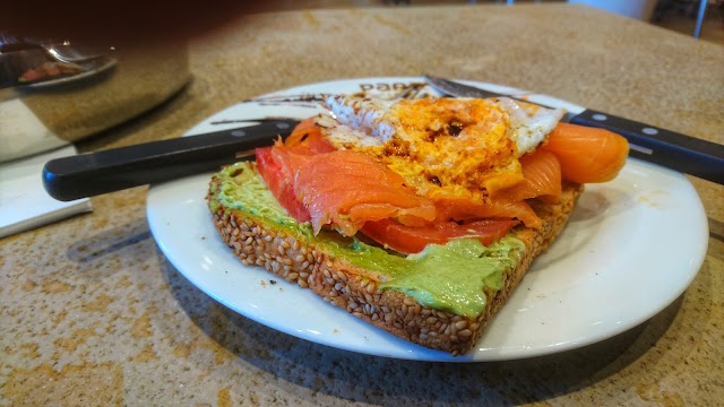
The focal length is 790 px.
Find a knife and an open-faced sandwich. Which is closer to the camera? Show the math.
Knife: pixel (158, 159), depth ≈ 37.3 cm
Open-faced sandwich: pixel (411, 207), depth ≈ 32.5 cm
Depths: 32.5 < 37.3
Answer: open-faced sandwich
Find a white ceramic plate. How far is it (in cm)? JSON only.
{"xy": [546, 304], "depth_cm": 30.8}
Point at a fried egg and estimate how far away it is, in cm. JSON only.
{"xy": [441, 138], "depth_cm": 36.2}
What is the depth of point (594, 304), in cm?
30.6
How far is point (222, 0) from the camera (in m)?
0.139
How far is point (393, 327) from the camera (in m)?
0.295
